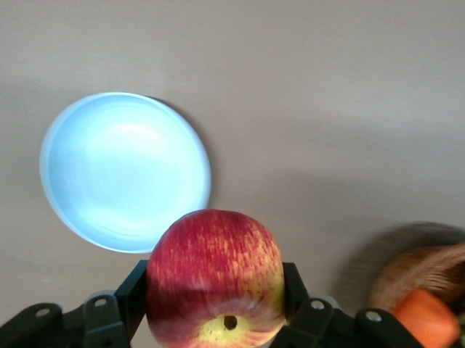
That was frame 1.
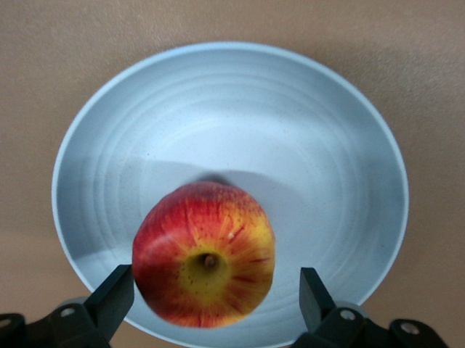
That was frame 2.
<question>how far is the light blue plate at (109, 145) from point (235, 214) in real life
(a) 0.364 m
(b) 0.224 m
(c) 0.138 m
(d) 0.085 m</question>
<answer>(d)</answer>
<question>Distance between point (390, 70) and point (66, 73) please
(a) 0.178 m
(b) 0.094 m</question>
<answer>(a)</answer>
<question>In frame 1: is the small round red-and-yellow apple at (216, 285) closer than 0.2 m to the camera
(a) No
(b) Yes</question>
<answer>(b)</answer>
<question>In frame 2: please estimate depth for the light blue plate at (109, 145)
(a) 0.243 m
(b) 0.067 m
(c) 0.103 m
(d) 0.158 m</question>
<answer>(d)</answer>
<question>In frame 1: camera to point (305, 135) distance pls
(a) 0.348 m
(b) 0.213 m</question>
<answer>(a)</answer>
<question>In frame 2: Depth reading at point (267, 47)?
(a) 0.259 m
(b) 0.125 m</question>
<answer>(b)</answer>
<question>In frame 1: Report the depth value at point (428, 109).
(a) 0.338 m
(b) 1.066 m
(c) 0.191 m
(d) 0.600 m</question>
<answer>(a)</answer>
